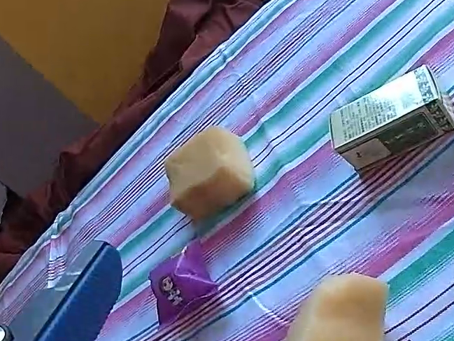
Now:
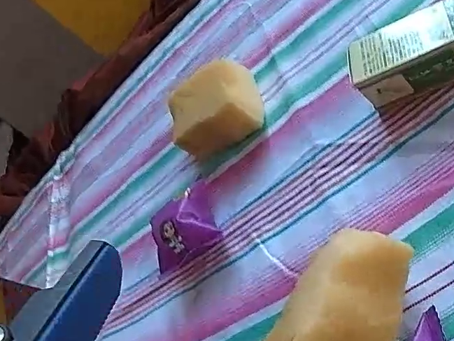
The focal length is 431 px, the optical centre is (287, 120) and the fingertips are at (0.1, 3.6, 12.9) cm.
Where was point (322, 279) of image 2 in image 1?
[312, 317]
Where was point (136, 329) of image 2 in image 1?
out of view
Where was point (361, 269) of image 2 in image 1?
[348, 305]
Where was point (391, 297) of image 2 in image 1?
[375, 331]
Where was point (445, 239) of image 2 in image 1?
[421, 284]
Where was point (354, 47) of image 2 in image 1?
[335, 115]
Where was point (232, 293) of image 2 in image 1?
out of view
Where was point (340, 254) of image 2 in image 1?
[328, 293]
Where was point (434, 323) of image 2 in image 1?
out of view
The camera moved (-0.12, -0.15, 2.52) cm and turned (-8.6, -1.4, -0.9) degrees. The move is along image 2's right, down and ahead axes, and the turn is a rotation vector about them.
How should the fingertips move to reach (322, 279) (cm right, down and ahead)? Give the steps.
Same point in image 1: (312, 317)
Lens distortion: too large to triangulate
Estimated depth ≈ 15.6 cm
Right of the camera ≈ 1.3 cm
Down from the camera ≈ 6.1 cm
From the fingertips = (right, down, depth) - fingertips = (1.3, 6.1, 15.6) - (0.1, 3.6, 12.9) = (1.2, 2.5, 2.7) cm
Between the fingers? no
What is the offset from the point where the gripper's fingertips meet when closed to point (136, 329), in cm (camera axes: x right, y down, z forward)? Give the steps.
Same point in image 1: out of view, so can't triangulate
Estimated depth ≈ 28.4 cm
Right of the camera ≈ -11.5 cm
Down from the camera ≈ 15.8 cm
From the fingertips = (right, down, depth) - fingertips = (-11.5, 15.8, 28.4) - (0.1, 3.6, 12.9) = (-11.6, 12.2, 15.5) cm
Between the fingers? no
